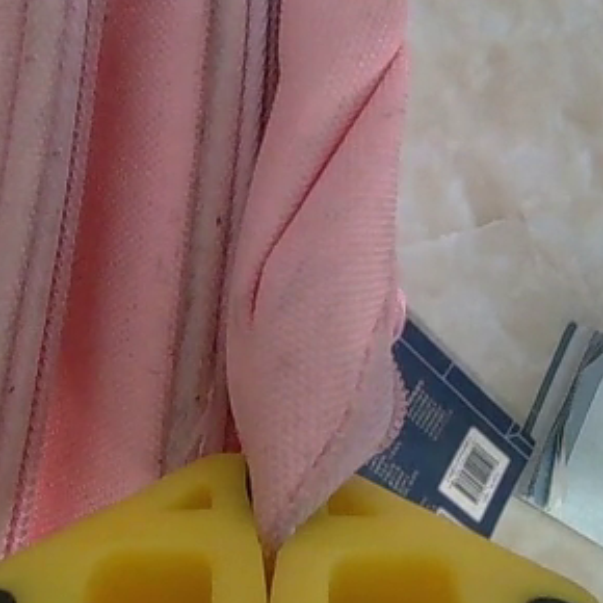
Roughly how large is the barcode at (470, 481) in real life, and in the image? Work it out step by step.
True size ≈ 3.1 cm
Endpoints: (459, 505), (489, 444)
Size in the image = √((489 - 459)² + (505 - 444)²) = 68 px
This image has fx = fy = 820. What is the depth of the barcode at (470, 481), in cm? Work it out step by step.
Distance = focal length × true size / size in the image = 820 × 3.1 / 68 = 37.4 cm
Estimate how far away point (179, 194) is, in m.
0.103
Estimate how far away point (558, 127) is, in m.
0.412
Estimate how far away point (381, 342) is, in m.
0.076
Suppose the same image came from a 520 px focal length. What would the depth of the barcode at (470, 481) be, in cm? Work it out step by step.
Distance = focal length × true size / size in the image = 520 × 3.1 / 68 = 23.7 cm
